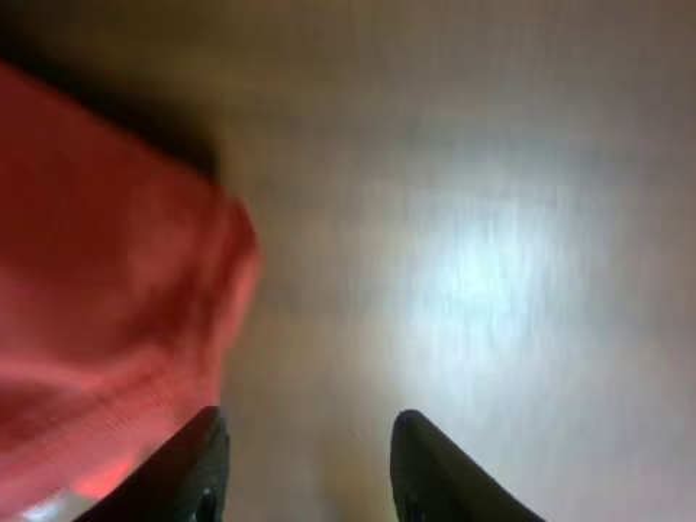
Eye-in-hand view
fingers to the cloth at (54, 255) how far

9.1 cm.

